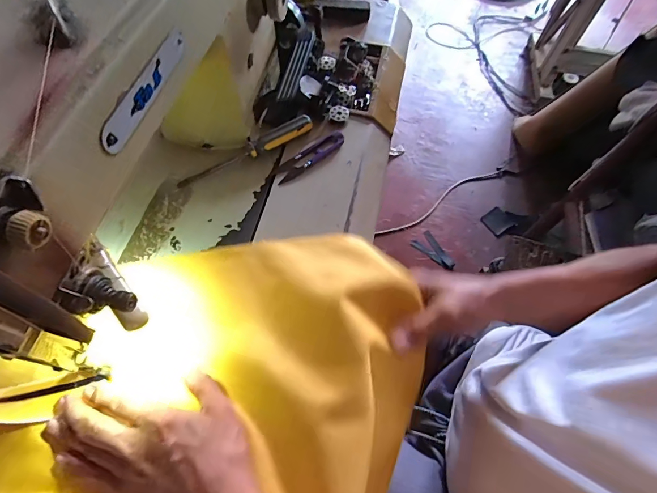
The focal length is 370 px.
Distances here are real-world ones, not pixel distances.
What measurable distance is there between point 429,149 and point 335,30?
1040mm

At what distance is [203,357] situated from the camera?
330 millimetres

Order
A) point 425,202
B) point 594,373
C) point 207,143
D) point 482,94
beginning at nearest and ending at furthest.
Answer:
point 594,373 → point 207,143 → point 425,202 → point 482,94

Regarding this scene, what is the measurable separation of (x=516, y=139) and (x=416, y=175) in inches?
16.15

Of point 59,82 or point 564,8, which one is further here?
point 564,8

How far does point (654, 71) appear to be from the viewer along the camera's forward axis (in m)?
1.005

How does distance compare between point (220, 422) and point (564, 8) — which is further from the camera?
point (564, 8)

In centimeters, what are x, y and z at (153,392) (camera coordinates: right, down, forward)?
(-14.7, 12.2, 31.3)

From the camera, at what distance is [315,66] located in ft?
1.673

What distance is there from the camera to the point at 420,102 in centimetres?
162.8

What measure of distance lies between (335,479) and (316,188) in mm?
282

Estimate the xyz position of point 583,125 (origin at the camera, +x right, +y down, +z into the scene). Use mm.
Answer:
(896, -425, 1313)

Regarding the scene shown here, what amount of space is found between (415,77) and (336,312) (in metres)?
1.634

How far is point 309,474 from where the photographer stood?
0.294 m

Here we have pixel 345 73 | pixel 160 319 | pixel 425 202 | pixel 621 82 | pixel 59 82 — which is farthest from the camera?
pixel 425 202

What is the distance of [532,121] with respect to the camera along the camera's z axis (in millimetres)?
1378

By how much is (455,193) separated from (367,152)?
1051 millimetres

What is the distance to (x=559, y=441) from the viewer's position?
271 mm

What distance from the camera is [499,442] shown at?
0.328 meters

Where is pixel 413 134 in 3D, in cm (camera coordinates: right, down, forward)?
(34.8, -46.2, 153.3)

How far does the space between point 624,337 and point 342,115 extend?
0.366 metres

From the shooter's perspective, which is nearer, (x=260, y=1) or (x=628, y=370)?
(x=628, y=370)

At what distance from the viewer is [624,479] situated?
0.724ft
